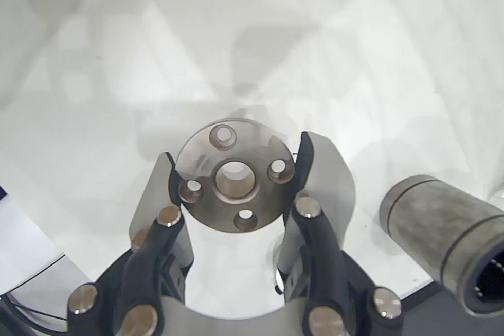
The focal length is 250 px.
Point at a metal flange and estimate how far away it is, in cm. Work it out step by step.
Location: (235, 188)
Endpoints: (235, 118), (235, 232)
Size in the image = 232 − 118 = 114 px
Actual size ≈ 5.2 cm
Distance from the camera = focal length × actual size ÷ size in the image = 250 × 5.2 ÷ 114 = 11.4 cm
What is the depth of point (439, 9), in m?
0.14
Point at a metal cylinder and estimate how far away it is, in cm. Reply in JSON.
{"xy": [458, 237], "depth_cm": 11.2}
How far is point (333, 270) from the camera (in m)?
0.07
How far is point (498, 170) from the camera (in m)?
0.16
